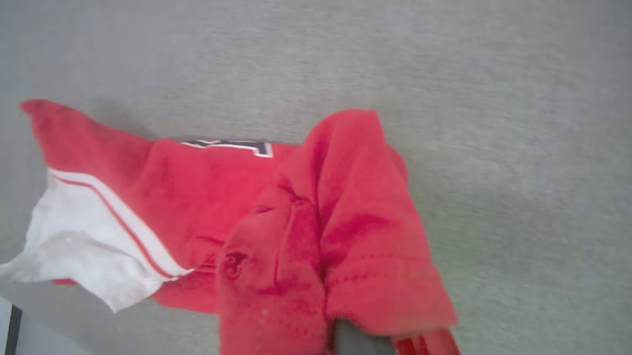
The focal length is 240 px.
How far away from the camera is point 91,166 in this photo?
0.169 metres

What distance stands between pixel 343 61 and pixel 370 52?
0.068 feet

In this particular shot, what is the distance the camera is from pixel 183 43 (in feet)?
0.742

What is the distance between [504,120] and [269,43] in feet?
0.597

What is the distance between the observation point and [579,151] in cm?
14.0

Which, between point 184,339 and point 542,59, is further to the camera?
point 184,339

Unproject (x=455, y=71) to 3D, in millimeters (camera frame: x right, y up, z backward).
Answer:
(95, 72, -163)

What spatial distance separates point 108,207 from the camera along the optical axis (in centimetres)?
16.5

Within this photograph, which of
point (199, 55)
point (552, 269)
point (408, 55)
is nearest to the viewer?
point (552, 269)

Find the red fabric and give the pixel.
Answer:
[306,222]

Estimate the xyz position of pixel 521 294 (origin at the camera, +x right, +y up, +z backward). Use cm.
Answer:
(12.2, -6.9, -13.9)

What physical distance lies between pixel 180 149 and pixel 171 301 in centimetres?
11.2

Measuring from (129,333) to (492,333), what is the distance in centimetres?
29.7

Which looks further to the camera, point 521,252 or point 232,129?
point 232,129

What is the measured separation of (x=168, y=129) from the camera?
0.708 ft

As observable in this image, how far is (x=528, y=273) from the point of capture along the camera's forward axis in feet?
0.457

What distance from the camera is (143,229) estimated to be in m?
0.159

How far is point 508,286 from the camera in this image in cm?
14.1
